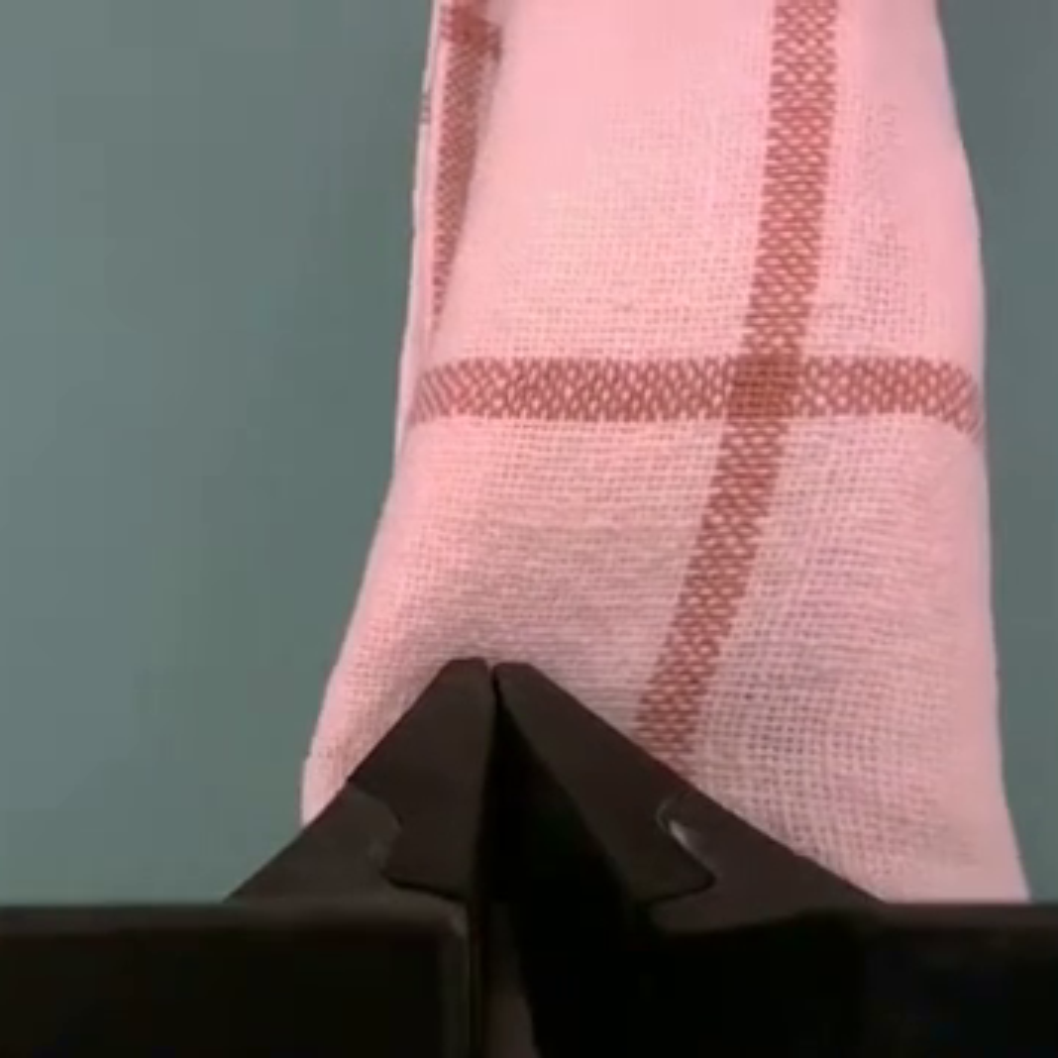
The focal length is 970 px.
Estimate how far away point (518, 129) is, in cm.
12.8
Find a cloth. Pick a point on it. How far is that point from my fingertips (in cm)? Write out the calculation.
Where the fingertips would meet: pixel (487, 712), depth ≈ 11.0 cm
Cloth: pixel (682, 524), depth ≈ 10.7 cm
Ahead = object depth − fingertip depth = 10.7 − 11.0 = -0.3 cm
Right of the fingertips ≈ 2.1 cm
Down from the fingertips ≈ -2.1 cm
Distance = √(ahead² + right² + down²) = √((-0.3)² + 2.1² + (-2.1)²) = 3.0 cm
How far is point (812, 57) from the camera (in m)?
0.116
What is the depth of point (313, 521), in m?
0.171
